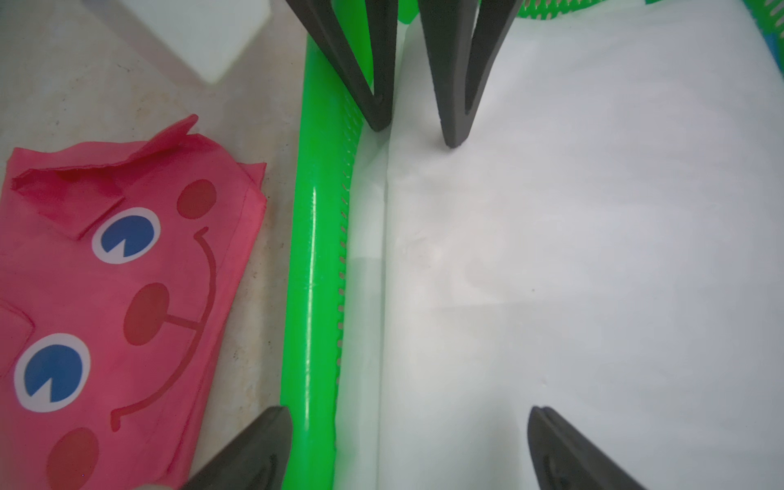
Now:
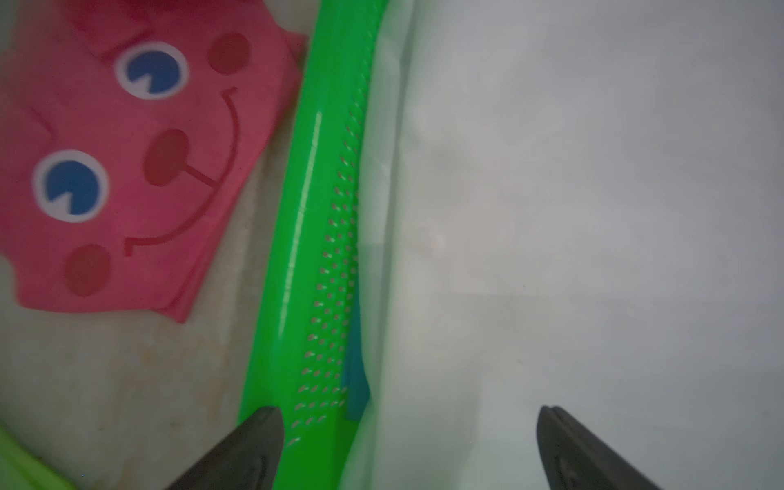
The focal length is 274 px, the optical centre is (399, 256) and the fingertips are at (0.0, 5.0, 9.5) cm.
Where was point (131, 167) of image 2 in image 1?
[112, 334]
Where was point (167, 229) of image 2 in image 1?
[155, 387]
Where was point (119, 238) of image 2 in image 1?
[105, 413]
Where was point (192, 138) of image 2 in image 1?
[170, 287]
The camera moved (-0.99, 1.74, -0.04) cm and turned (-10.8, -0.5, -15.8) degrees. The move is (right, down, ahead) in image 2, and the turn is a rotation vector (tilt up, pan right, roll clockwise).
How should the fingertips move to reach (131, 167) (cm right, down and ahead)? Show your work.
Same point in image 1: (112, 334)
Lens distortion: small, but non-square pixels can throw off triangulation
Depth by eye ~ 19.4 cm
Right of the camera ~ -19.1 cm
Down from the camera ~ -5.9 cm
From the fingertips = (right, down, depth) - fingertips = (-19.1, -5.9, 19.4) - (0.0, 5.0, 9.5) = (-19.1, -10.9, 9.9) cm
Between the fingers? no
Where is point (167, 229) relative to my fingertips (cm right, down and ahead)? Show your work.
Same point in image 1: (155, 387)
Lens distortion: small, but non-square pixels can throw off triangulation
Depth by eye ~ 19.1 cm
Right of the camera = (x - centre x) * depth / focal length = (167 - 399) * 19.1 / 274 = -16.2 cm
Down from the camera = (y - centre y) * depth / focal length = (229 - 256) * 19.1 / 274 = -1.9 cm
From the fingertips = (right, down, depth) - fingertips = (-16.2, -1.9, 19.1) - (0.0, 5.0, 9.5) = (-16.2, -6.9, 9.6) cm
Between the fingers? no
